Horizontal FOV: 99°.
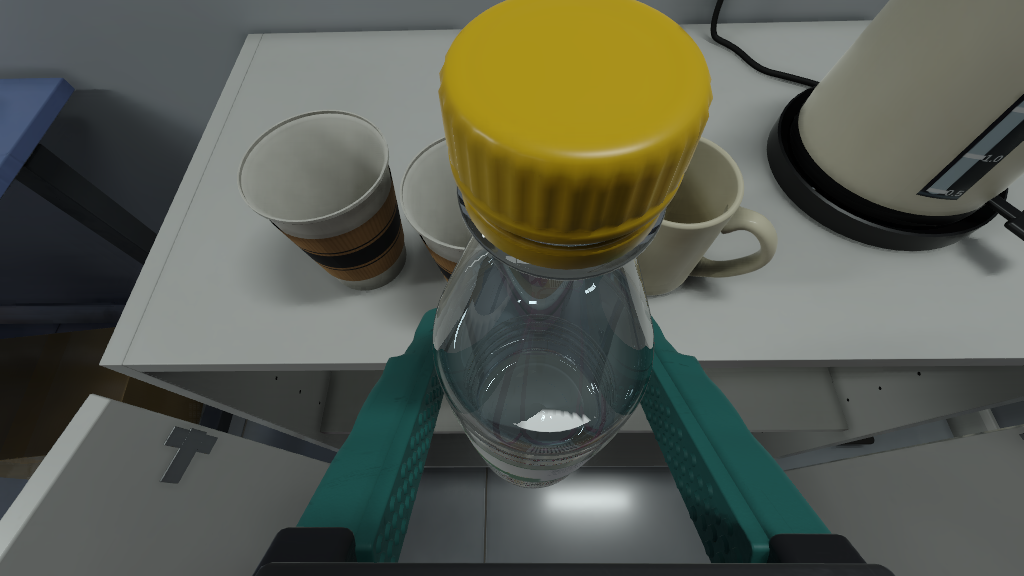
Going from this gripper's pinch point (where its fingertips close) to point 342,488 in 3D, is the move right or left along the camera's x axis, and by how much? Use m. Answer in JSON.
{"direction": "left", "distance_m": 0.040}

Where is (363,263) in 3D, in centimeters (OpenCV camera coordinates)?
(-10.4, -1.7, 30.8)

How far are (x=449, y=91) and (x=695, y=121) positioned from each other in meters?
0.026

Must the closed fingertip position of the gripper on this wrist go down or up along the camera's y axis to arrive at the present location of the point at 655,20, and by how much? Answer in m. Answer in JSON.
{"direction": "up", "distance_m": 0.046}

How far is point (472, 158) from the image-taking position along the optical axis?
47 millimetres

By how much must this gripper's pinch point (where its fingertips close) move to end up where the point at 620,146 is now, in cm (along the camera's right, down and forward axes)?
(0.1, -2.9, -12.5)

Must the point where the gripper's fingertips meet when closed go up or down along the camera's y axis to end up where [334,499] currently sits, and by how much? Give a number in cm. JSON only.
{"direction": "down", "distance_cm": 2.3}

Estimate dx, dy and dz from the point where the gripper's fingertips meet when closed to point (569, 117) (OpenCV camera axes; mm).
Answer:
(-3, -32, -122)

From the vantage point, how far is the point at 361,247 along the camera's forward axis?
290mm

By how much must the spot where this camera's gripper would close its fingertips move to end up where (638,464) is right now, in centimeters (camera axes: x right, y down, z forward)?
(26.0, 36.1, 77.1)

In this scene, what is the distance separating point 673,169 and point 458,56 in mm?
27

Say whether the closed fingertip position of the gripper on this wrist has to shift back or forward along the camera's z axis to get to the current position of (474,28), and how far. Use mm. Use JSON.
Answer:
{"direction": "back", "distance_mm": 116}

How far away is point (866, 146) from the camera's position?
1.056 feet

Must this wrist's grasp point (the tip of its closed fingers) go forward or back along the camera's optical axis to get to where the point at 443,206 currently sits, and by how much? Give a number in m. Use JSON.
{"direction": "forward", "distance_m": 0.140}

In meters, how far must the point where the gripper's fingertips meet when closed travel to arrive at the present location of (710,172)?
0.206

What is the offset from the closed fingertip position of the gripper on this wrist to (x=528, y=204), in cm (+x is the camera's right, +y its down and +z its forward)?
(-0.7, -2.4, -11.9)

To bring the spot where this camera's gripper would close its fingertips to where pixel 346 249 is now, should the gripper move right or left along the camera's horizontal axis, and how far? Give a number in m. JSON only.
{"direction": "left", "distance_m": 0.116}

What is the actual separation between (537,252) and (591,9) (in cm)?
3.0

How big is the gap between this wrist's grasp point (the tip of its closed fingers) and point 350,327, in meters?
0.216

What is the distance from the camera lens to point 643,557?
3.097ft
